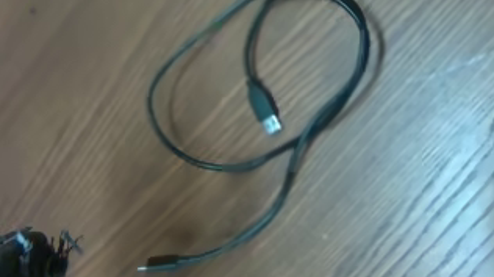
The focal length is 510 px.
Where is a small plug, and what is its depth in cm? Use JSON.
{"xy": [261, 100], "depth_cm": 40.4}
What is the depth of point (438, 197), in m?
0.340
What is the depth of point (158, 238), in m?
0.430
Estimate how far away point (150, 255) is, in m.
0.430
